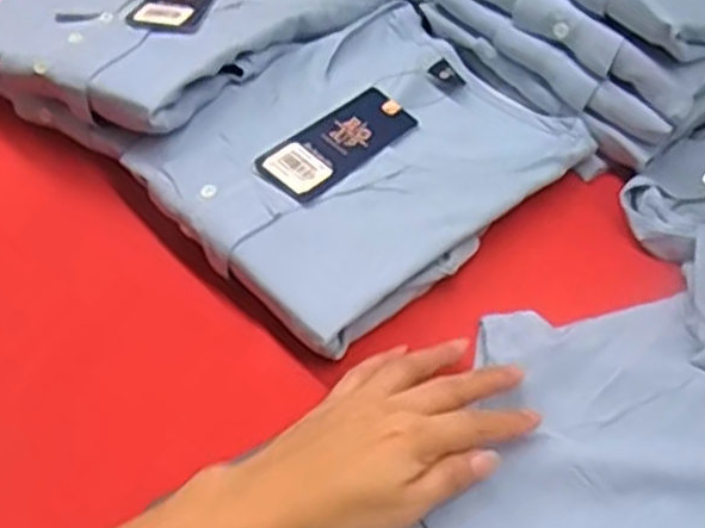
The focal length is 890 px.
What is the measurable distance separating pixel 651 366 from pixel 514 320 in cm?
8.2

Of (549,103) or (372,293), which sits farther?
(549,103)

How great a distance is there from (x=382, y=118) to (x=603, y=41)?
15.4 cm

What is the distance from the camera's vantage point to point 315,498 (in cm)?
40.1

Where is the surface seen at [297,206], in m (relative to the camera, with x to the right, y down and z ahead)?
(-0.034, -0.035, 0.549)

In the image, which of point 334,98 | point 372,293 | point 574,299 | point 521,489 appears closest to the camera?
point 521,489

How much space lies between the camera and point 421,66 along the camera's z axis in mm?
652

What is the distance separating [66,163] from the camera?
657 mm

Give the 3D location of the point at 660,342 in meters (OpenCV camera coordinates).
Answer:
(0.181, 0.046, 0.522)

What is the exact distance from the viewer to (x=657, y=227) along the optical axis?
57.2 centimetres

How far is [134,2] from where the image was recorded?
2.132 feet

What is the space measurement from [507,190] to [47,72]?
0.31 metres

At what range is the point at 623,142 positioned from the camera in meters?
0.60

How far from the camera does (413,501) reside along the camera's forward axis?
1.387 feet

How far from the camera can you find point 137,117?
561 mm

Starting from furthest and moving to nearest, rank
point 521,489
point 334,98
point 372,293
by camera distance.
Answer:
point 334,98, point 372,293, point 521,489

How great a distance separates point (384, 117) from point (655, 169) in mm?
190

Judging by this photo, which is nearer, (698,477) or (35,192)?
(698,477)

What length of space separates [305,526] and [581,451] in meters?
0.16

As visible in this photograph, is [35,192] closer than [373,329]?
No

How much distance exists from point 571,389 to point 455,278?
108 millimetres

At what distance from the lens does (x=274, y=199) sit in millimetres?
550

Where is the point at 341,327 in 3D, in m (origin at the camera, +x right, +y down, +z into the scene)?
(-0.006, 0.036, 0.503)
